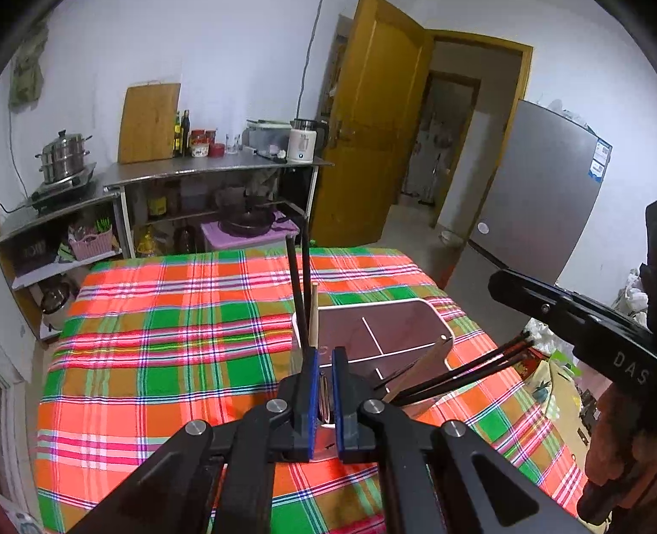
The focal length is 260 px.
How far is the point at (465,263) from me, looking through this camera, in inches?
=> 46.5
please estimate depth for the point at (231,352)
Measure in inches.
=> 12.2
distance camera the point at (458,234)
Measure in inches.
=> 110.5
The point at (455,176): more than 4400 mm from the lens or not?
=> No.
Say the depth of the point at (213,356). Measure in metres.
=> 0.299
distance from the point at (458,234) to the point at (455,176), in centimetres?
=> 68.5
